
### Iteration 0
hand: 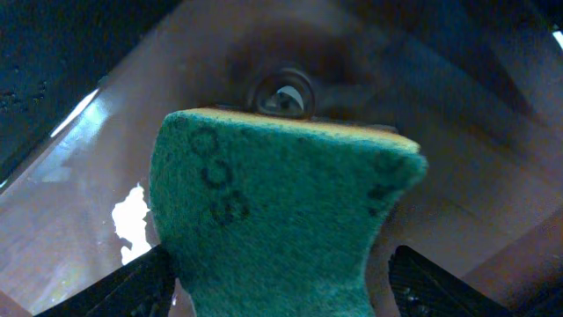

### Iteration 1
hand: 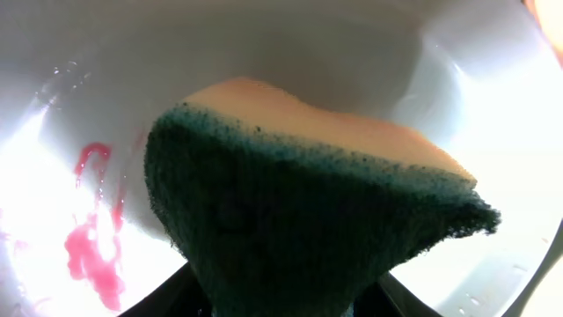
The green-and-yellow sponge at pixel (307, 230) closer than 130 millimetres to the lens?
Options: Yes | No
Yes
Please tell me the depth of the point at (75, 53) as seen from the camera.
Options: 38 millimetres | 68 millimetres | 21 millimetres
68 millimetres
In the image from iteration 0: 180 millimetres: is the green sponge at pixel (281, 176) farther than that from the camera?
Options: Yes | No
No
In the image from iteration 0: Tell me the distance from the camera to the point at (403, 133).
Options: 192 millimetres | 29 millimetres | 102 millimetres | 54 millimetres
102 millimetres
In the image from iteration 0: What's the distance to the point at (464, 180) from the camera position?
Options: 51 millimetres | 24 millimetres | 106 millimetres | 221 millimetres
106 millimetres
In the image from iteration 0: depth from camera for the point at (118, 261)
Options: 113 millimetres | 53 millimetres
113 millimetres
